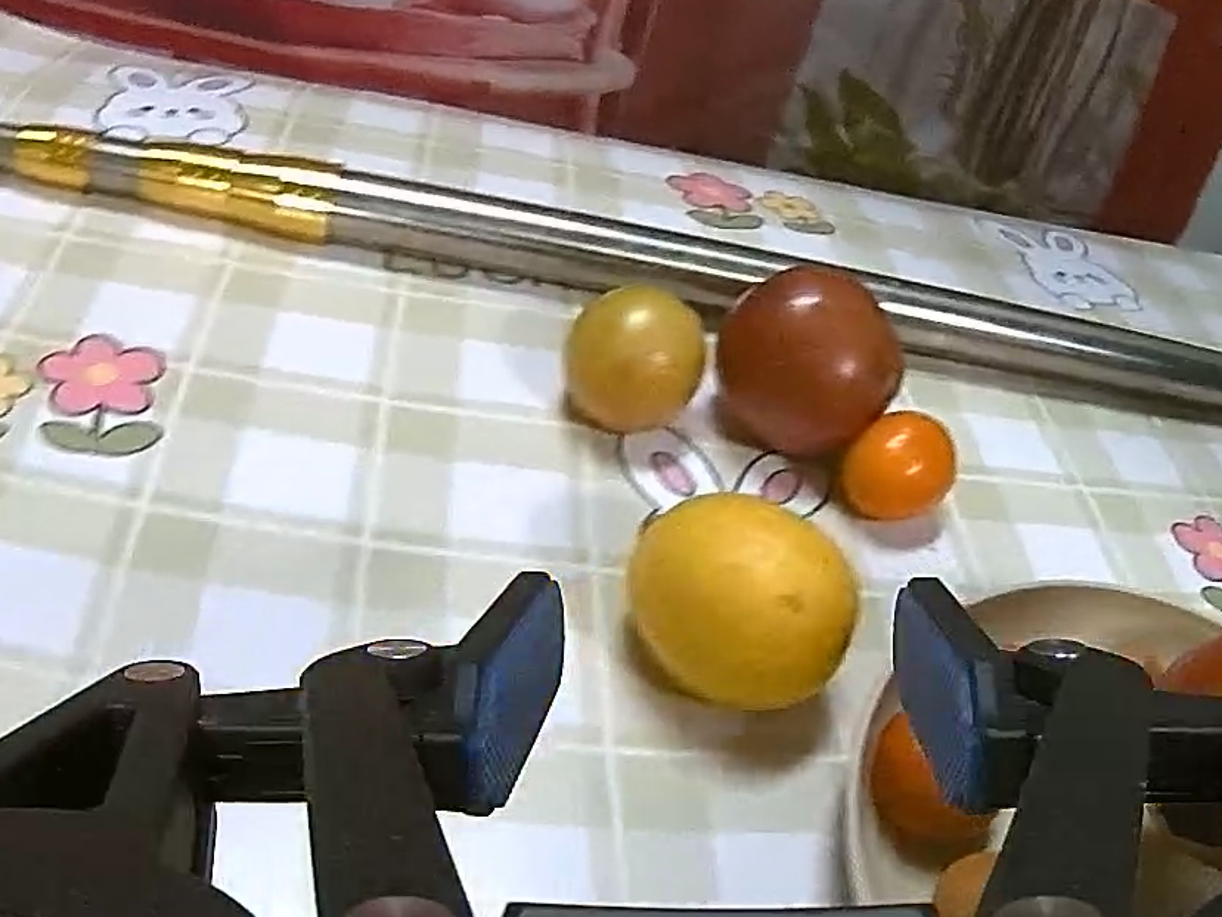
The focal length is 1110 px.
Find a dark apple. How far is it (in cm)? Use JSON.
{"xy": [810, 356], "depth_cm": 33.5}
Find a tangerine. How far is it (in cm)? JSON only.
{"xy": [899, 464], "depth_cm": 33.3}
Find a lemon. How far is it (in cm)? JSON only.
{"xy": [744, 601], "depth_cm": 24.7}
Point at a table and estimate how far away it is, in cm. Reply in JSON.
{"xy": [3, 521], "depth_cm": 23.9}
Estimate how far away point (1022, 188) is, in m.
0.801
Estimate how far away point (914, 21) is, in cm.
70.5
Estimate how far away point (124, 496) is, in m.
0.261
